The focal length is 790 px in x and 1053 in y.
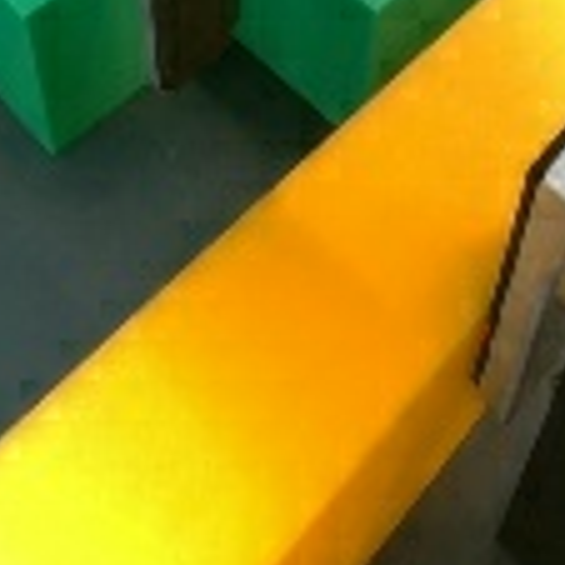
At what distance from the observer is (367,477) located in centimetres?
11.4

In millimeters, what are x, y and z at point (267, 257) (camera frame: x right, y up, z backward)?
(-2, 3, -126)

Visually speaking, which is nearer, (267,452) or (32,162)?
(267,452)

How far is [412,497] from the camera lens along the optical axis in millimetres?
143

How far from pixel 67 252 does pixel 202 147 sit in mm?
39

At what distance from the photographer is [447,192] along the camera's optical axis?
0.134 m

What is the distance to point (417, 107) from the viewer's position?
0.145 metres

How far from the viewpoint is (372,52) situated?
17.7cm

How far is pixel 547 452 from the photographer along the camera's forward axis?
0.122 m

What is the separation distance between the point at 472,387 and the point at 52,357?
0.084 metres

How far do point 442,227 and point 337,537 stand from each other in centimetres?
4.2

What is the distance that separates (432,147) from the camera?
0.459ft

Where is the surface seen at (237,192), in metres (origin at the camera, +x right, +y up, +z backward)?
(-0.010, 0.016, -0.185)

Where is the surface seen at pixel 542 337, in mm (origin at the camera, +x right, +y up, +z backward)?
(37, -6, -112)

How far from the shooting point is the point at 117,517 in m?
0.103

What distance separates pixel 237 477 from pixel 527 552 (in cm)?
6.0

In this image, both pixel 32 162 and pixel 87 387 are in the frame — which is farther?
pixel 32 162

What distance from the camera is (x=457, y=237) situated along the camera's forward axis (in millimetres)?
130

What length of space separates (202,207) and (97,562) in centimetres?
9.2

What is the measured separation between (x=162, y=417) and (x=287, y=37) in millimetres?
105
